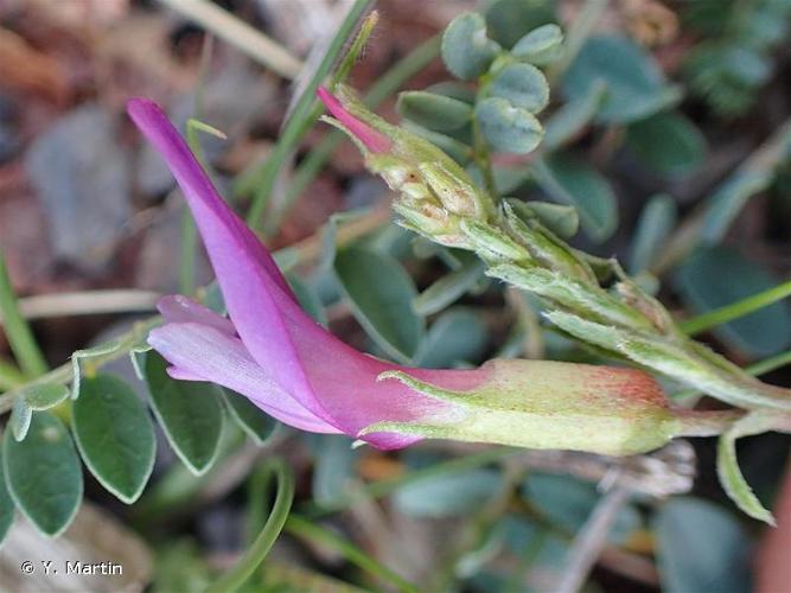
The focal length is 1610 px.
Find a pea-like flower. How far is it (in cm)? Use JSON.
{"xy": [361, 378], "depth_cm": 6.6}
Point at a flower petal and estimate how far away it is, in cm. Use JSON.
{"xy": [286, 324], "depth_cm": 6.4}
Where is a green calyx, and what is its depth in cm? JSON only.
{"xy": [548, 408], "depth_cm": 6.7}
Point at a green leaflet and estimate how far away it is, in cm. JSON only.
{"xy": [114, 435], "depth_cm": 7.4}
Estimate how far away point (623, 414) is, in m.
0.067
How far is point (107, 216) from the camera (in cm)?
9.7
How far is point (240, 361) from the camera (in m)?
0.065
